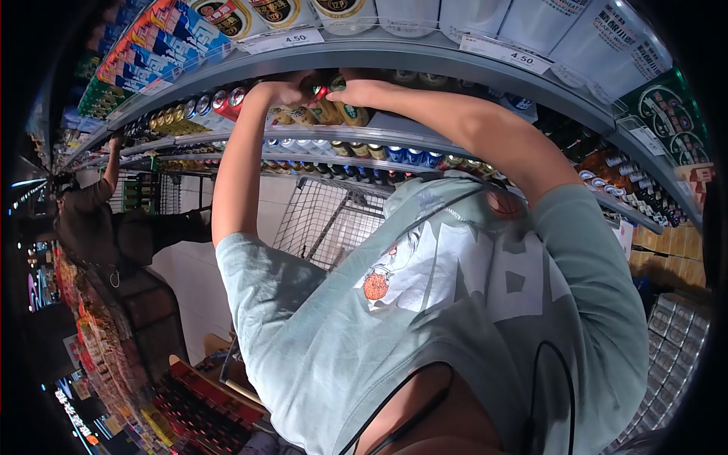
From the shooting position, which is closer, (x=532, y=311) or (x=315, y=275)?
(x=532, y=311)

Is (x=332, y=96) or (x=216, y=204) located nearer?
(x=216, y=204)

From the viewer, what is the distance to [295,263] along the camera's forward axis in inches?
12.55

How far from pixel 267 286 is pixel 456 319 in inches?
8.55

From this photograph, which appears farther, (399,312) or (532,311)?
(399,312)

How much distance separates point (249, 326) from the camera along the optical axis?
0.762ft

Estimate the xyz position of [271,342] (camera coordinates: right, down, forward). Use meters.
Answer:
(-0.101, 0.115, 0.216)

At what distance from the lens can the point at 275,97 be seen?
1.025ft

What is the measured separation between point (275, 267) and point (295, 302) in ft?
0.18

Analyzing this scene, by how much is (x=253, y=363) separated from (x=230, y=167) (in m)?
0.27

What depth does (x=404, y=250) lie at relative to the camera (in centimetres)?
25.2

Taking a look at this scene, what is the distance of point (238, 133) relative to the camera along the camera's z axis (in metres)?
0.30

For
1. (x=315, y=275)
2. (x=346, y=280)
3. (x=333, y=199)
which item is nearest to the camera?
(x=346, y=280)

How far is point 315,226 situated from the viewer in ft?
3.42

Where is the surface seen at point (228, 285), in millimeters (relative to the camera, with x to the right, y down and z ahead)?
(-181, 66, 264)

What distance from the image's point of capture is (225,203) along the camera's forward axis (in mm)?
294

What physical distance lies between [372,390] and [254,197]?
0.31 m

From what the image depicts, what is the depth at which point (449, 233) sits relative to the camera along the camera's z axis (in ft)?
0.90

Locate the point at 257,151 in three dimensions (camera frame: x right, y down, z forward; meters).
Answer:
(-0.170, -0.133, 0.322)

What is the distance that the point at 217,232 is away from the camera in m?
0.30

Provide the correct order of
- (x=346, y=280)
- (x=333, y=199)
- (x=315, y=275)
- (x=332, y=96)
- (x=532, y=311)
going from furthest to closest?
(x=333, y=199) > (x=332, y=96) > (x=315, y=275) > (x=346, y=280) > (x=532, y=311)

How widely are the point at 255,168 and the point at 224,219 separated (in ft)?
0.30

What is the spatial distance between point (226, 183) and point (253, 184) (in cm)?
4.6
